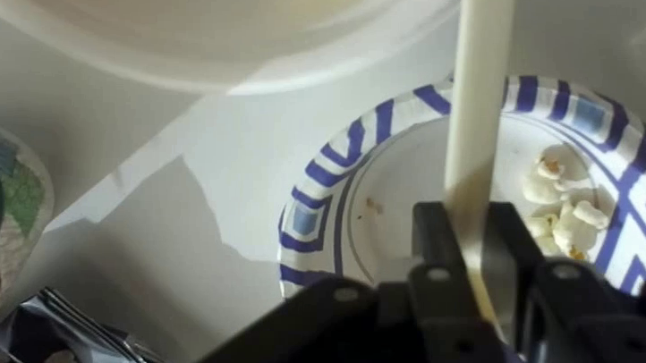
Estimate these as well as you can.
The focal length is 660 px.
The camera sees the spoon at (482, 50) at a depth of 14.9 centimetres.
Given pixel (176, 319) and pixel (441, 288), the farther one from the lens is pixel (176, 319).
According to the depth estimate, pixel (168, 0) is 23.2 centimetres from the camera.
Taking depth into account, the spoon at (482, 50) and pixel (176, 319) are 21.6 centimetres apart.
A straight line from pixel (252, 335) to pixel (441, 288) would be 3.7 centimetres long.
